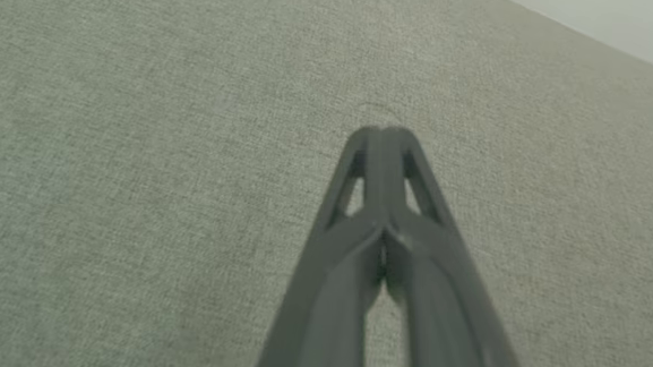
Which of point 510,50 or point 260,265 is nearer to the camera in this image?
point 260,265

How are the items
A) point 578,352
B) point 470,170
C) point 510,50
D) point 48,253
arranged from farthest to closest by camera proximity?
point 510,50, point 470,170, point 578,352, point 48,253

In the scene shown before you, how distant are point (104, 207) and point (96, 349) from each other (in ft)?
0.15

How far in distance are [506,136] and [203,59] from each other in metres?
0.16

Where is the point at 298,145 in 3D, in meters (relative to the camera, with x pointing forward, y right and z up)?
(0.228, -0.011, 0.016)

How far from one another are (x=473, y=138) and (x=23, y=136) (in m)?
0.19

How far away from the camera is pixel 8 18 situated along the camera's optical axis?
22.1 cm

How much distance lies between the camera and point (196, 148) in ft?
0.69

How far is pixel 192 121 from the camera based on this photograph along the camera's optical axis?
0.716 ft

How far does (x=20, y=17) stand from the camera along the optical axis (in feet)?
0.73

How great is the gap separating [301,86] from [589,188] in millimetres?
158

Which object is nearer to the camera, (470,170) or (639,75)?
(470,170)

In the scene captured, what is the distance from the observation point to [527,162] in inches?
10.73

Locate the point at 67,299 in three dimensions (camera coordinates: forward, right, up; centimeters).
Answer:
(16.7, -7.5, -3.3)

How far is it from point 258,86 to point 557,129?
174 millimetres

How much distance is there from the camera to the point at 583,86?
35.8 centimetres

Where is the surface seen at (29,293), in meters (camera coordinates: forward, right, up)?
(0.165, -0.084, -0.031)

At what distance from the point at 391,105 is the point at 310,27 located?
6.3 centimetres

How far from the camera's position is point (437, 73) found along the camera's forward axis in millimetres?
296

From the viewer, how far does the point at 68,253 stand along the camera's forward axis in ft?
0.57

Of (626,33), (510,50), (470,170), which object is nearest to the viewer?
(470,170)

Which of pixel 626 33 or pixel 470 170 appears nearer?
pixel 470 170

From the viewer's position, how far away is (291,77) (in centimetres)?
25.1
